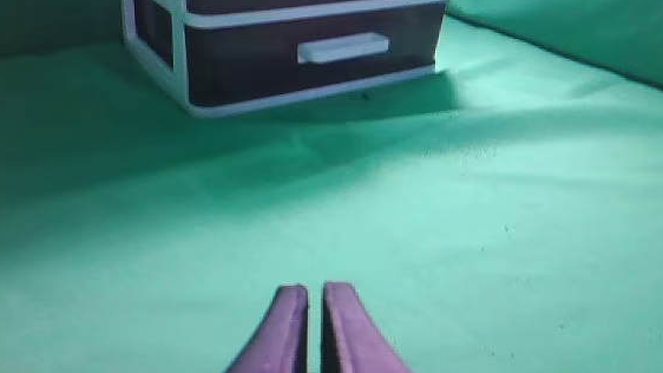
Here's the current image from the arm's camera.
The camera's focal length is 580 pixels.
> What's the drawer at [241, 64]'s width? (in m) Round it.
approximately 0.08m
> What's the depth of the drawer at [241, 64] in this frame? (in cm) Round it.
approximately 57cm
